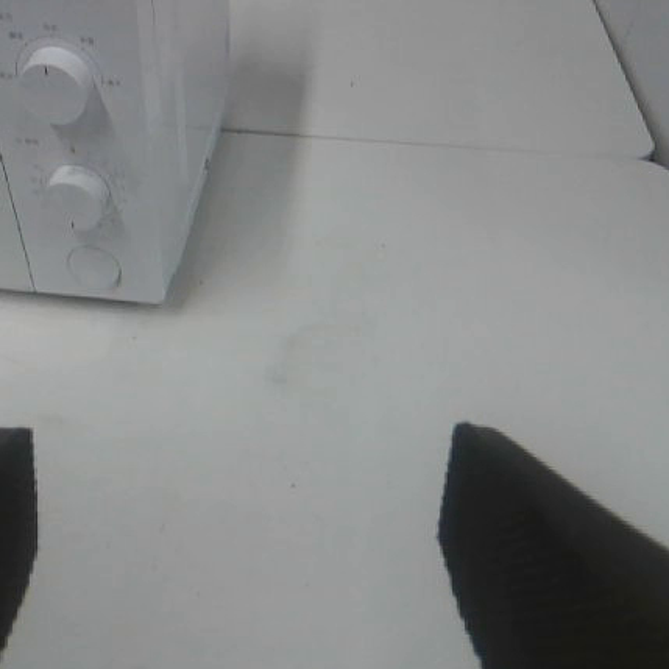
[request] For the round button at pixel (55, 77), is its width over 1.5cm?
[reply] yes
